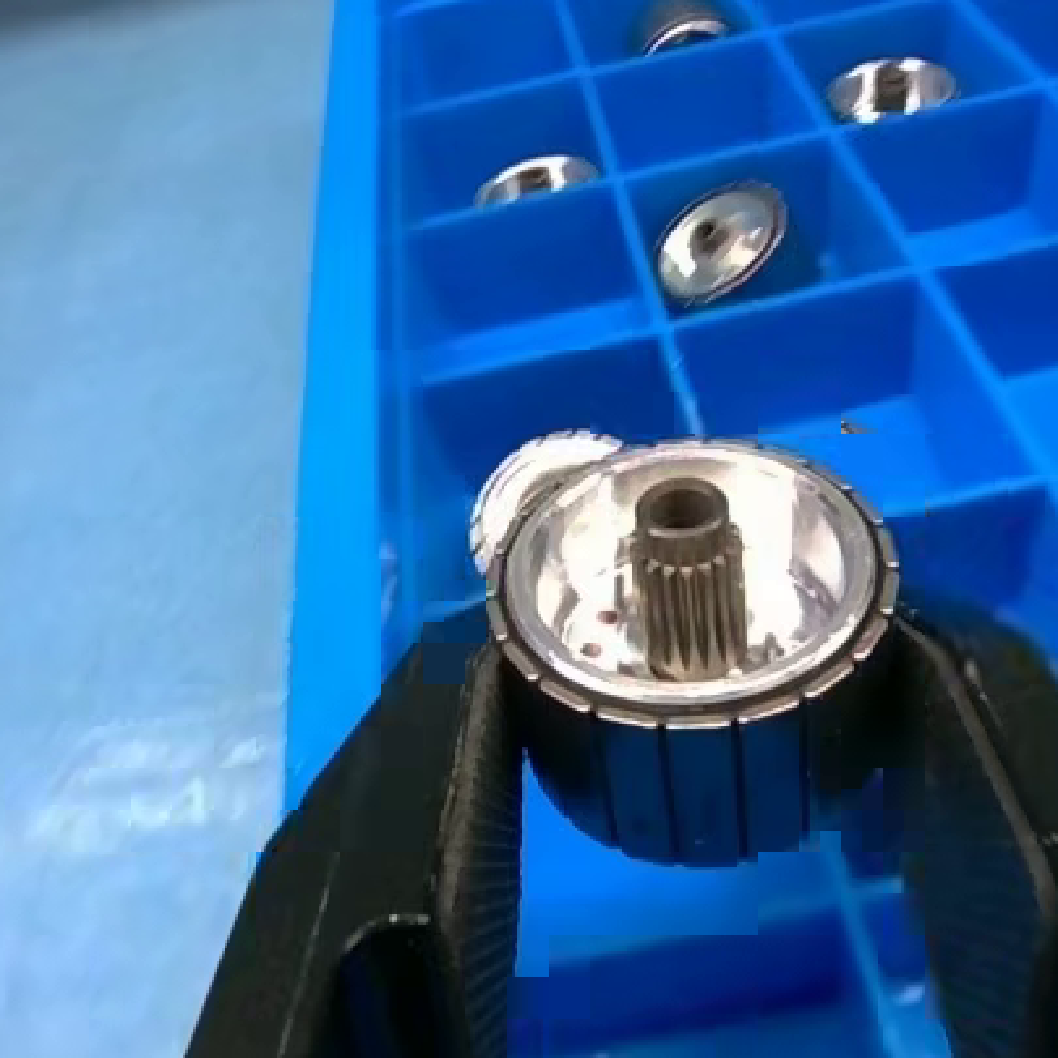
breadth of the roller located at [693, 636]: 33 millimetres.
